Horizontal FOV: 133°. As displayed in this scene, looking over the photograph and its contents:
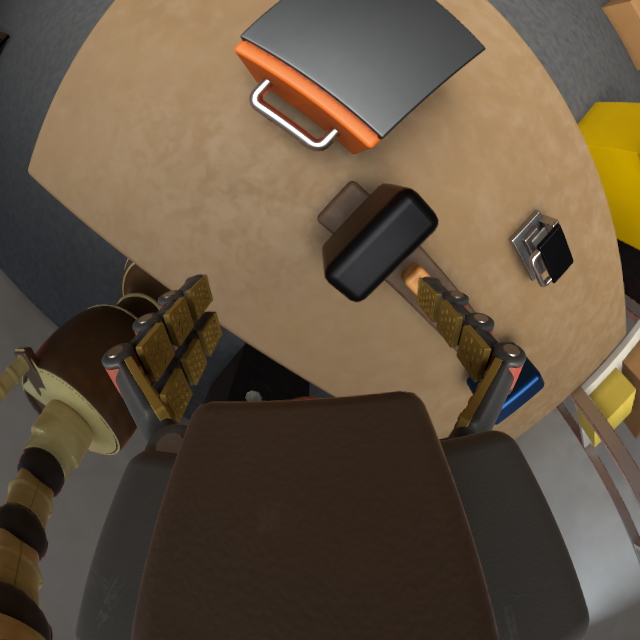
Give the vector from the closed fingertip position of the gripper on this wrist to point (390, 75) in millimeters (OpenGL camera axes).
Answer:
(69, 214, -10)

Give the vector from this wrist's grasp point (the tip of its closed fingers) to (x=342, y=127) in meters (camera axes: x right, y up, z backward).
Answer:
(0.025, 0.176, -0.056)

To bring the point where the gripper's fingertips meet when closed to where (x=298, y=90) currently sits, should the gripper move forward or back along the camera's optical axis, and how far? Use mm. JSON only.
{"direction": "forward", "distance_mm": 28}

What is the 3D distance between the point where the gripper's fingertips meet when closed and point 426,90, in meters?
0.23

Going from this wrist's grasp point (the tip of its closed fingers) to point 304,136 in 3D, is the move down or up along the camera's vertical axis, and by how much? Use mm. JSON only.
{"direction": "up", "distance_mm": 191}

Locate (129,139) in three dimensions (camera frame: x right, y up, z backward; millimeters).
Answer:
(-304, 288, -296)

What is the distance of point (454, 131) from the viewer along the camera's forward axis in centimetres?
31.1

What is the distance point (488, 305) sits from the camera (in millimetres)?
467

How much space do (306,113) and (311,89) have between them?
9.2 cm

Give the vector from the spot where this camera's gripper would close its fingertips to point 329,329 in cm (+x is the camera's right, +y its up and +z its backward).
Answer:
(2.0, -3.1, -31.8)

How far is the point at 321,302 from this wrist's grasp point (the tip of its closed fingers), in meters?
0.29

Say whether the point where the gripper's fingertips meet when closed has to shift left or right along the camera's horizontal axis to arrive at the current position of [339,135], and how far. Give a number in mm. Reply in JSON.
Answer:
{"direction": "right", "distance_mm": 25}

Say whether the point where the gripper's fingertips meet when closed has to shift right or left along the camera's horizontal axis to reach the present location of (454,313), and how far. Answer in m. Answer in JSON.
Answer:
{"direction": "right", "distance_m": 0.068}

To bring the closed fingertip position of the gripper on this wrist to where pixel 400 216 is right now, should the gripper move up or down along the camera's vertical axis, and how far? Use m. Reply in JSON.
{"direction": "up", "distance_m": 0.089}

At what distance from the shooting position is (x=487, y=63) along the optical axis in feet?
0.78

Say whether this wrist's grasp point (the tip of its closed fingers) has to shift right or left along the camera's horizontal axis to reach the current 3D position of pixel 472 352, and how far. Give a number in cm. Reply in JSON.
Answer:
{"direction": "right", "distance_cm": 6.9}

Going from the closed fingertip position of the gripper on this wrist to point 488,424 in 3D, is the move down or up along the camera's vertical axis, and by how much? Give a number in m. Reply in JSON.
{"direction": "down", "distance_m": 0.047}

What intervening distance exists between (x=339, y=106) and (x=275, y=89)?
0.11 meters

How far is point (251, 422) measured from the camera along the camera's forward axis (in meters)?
0.03

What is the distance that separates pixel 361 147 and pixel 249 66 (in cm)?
15.9
